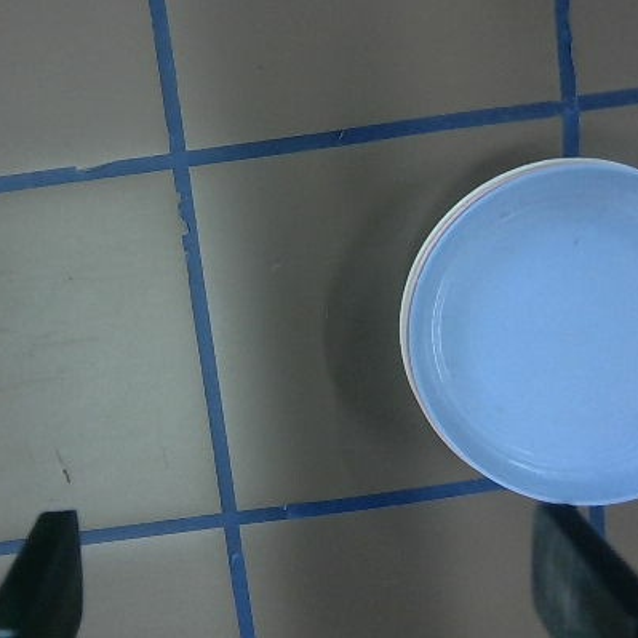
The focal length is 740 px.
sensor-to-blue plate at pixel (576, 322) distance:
47.3 centimetres.
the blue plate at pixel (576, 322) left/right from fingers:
Right 19.7 centimetres.
